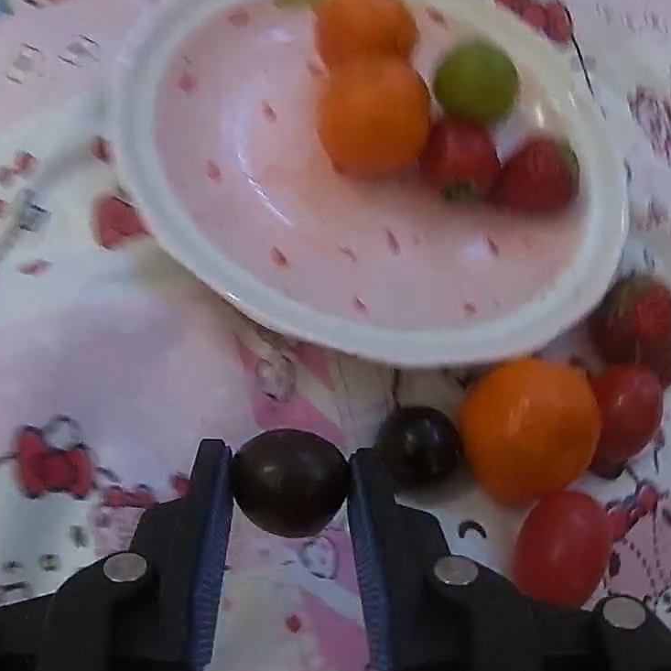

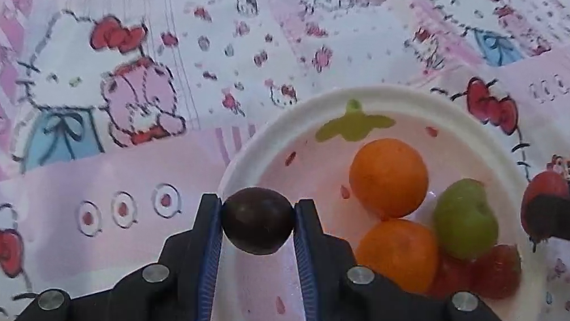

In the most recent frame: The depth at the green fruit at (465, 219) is fourteen centimetres.
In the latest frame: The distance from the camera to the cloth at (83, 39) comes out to twenty-two centimetres.
